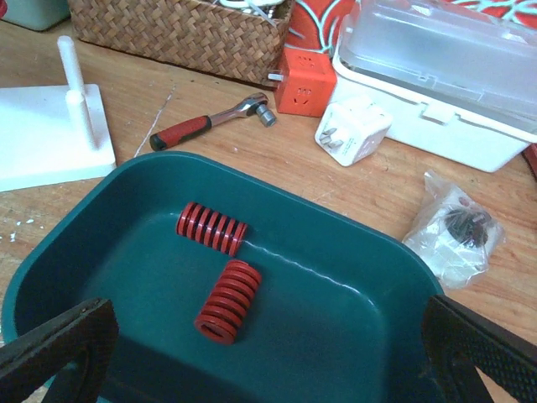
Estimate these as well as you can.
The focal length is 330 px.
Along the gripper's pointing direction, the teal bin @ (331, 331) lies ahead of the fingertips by 10.8 cm.
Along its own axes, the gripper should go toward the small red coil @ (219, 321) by 3.3 cm to the left and 9.3 cm down.
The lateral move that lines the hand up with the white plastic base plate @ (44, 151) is 19.6 cm to the left.
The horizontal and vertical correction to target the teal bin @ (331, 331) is 4.7 cm to the right and 13.0 cm down.
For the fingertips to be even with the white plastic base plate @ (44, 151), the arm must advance 19.3 cm.
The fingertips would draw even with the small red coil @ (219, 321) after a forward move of 8.2 cm.
